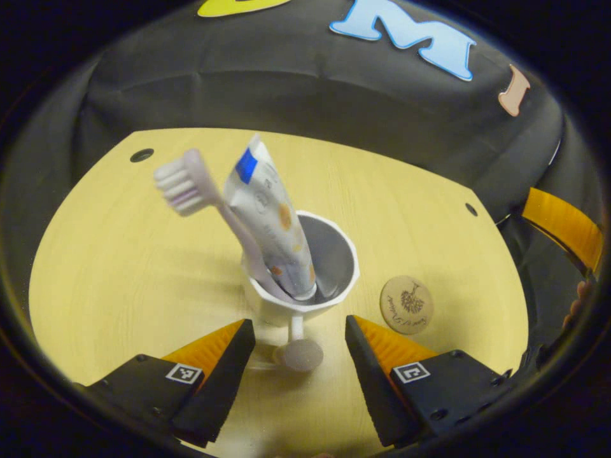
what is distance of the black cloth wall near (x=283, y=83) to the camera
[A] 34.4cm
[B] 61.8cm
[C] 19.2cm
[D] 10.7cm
[A] 34.4cm
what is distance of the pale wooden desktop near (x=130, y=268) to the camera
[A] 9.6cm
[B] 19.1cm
[B] 19.1cm
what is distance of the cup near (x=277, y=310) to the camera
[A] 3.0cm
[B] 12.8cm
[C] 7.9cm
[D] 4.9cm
[B] 12.8cm
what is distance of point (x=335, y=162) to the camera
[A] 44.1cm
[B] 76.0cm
[A] 44.1cm
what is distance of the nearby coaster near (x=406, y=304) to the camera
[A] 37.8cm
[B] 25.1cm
[B] 25.1cm
